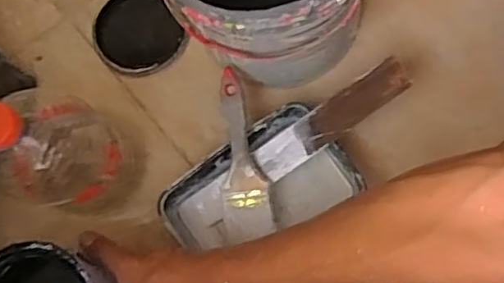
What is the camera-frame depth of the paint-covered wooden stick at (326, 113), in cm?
57.8
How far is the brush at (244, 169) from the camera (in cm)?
58.1
